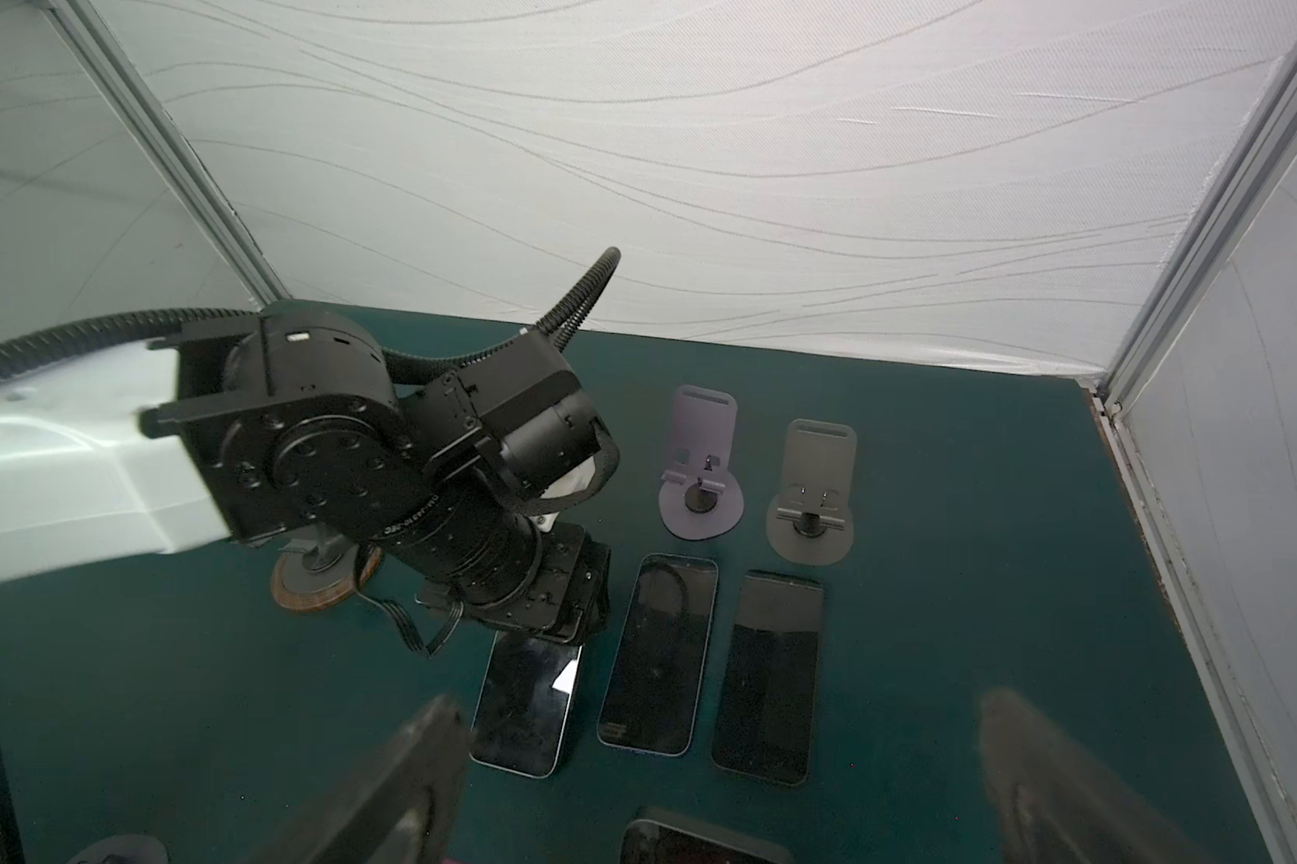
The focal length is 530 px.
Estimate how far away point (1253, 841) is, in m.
0.338
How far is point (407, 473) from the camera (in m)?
0.231
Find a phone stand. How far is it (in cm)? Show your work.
Pixel: (700, 498)
Opposite edges: (701, 388), (701, 539)
Size in the image = 539 - 388 = 151 px
Real size ≈ 13.8 cm
Depth = focal length * real size / size in the image = 530 * 13.8 / 151 = 48.4 cm
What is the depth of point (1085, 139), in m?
0.485
